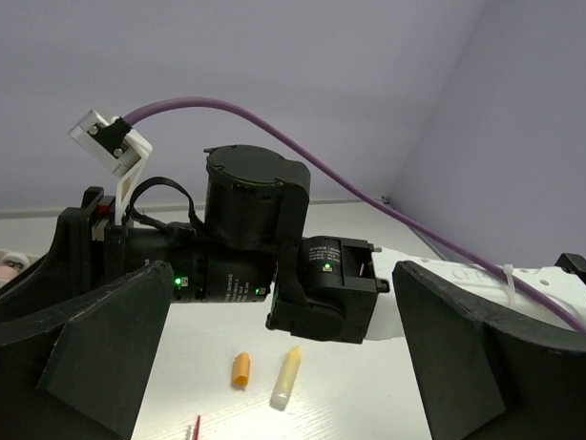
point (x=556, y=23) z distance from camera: 29.9 inches.
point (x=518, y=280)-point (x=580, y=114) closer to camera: Point (x=518, y=280).
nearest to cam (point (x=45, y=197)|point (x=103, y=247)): Point (x=103, y=247).
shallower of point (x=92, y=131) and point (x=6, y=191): Point (x=92, y=131).
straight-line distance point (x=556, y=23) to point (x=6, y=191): 43.3 inches.
